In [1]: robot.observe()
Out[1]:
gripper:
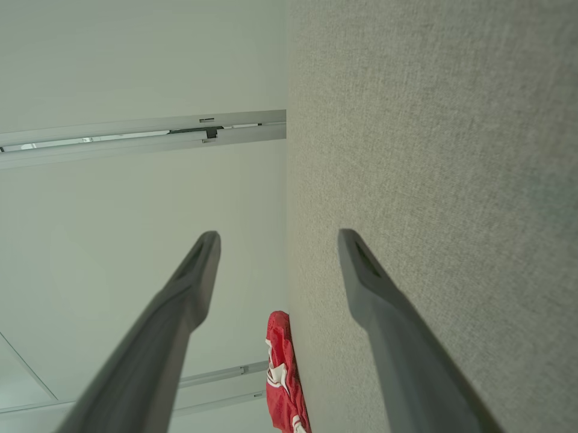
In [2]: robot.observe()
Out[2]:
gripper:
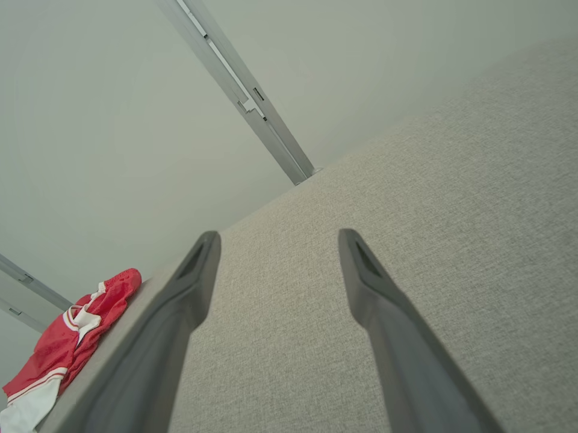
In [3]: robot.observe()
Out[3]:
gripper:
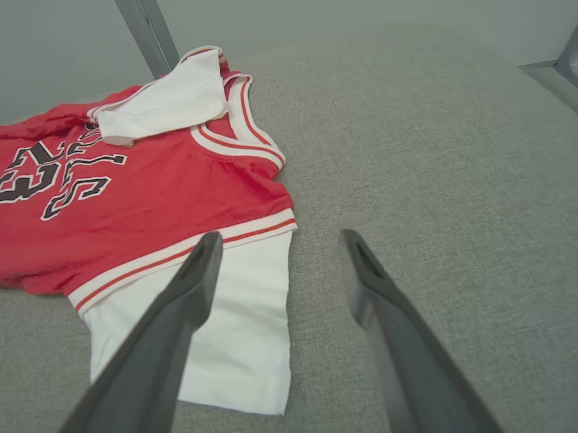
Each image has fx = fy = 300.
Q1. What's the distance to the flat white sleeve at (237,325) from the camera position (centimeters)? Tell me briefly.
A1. 18.2 centimetres from the camera.

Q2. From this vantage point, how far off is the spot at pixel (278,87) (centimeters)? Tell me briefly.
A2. It's about 31.8 centimetres away.

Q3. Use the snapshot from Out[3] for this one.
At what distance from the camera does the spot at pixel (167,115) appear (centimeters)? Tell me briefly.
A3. 27.5 centimetres or so.

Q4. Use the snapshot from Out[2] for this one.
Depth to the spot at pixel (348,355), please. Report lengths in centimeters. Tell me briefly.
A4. Close to 22.5 centimetres.

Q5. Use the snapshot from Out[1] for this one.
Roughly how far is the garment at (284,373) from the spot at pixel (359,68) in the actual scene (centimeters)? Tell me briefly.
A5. Roughly 57.2 centimetres.

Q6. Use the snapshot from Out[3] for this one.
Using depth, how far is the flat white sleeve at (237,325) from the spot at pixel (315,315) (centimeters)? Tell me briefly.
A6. Best guess: 4.8 centimetres.

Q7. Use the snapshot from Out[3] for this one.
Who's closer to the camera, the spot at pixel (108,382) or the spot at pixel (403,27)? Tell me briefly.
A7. The spot at pixel (108,382), I think.

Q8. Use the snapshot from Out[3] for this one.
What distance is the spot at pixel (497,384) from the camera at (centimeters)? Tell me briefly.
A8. Close to 16.1 centimetres.

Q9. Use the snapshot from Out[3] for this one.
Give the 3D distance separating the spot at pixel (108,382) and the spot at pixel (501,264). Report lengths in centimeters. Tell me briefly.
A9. They're about 21.9 centimetres apart.

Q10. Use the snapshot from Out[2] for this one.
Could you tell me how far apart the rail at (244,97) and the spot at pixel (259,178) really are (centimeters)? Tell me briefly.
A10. 20.5 centimetres or so.

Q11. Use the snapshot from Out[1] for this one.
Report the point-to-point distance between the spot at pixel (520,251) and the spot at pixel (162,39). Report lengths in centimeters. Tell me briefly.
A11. Roughly 63.6 centimetres.

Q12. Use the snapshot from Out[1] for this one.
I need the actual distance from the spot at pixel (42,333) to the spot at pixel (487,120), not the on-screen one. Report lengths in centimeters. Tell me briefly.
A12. Approximately 109.2 centimetres.

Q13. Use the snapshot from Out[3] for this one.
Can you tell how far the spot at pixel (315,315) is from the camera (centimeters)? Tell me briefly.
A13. Its depth is about 18.4 centimetres.

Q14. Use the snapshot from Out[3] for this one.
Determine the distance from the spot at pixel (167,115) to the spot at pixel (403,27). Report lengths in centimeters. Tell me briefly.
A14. Roughly 31.2 centimetres in a straight line.

